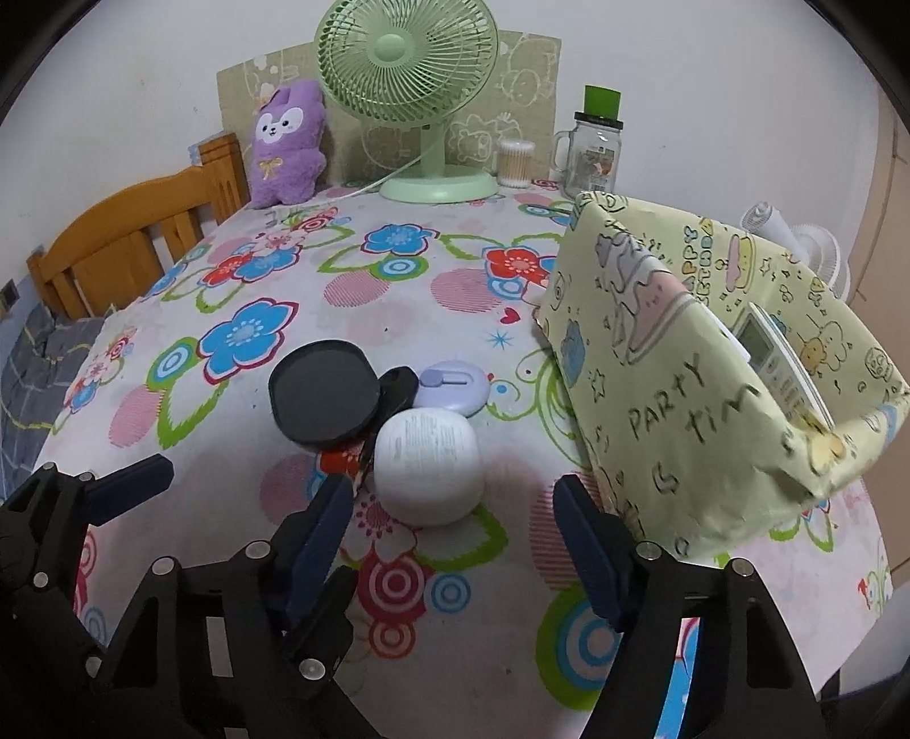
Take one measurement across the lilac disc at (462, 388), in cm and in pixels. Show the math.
Real span ≈ 3.6 cm
Endpoints: (419, 381), (489, 393)
Apparent span = sqrt((489 - 419)^2 + (393 - 381)^2) = 71 px
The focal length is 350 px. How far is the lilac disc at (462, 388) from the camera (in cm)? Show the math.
Distance = focal length * real span / apparent span = 350 * 3.6 / 71 = 17.7 cm
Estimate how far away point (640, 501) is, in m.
0.10
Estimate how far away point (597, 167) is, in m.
0.39
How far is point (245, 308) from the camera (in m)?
0.25
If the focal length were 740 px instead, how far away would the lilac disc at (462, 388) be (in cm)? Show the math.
Distance = focal length * real span / apparent span = 740 * 3.6 / 71 = 37.5 cm
